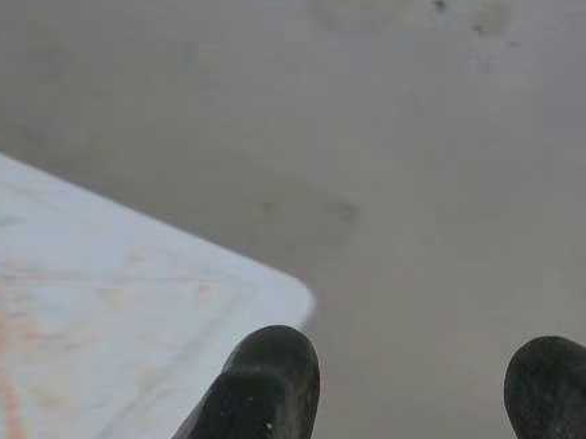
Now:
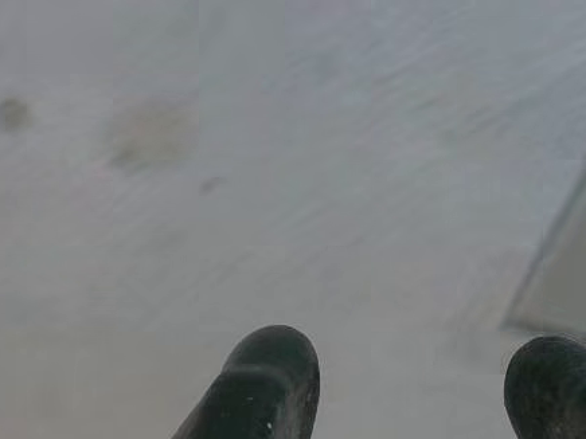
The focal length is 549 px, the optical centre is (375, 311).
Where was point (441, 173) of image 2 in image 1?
out of view
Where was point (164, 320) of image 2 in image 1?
[455, 116]
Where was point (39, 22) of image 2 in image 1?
out of view
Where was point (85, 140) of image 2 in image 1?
[449, 24]
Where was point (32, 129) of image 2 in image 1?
[430, 17]
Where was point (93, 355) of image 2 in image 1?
[418, 130]
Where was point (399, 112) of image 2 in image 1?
out of view
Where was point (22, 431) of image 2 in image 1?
[373, 168]
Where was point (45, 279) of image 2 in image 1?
[411, 88]
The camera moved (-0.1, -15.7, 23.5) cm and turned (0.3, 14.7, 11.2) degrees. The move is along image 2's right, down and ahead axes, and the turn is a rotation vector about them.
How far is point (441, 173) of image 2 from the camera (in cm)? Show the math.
In image 1: out of view, so can't triangulate
Depth by eye: about 18.7 cm
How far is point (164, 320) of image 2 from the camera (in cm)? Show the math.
In image 1: (455, 116)
Lens distortion: small
Without the rotation = (455, 116) rotated by (-0.3, -14.7, -11.2) degrees = (275, 120)
Shift in y = 120 - 320 = -200 px
Pixels from centre = 120 - 311 = -191 px
Depth = (focal length * move down - pixels from centre * move ahead) / shift = (549 * (-15.7) - (-191) * 23.5) / (-200) = (-8619.3 - (-4488.5)) / (-200) = -4130.8 / (-200) = 20.7 cm
